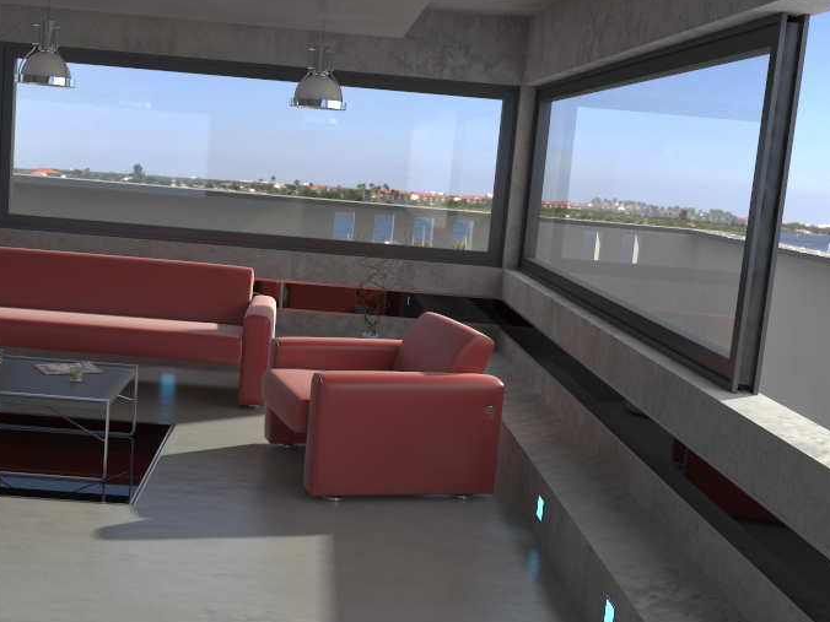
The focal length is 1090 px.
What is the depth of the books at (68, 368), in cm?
630.2
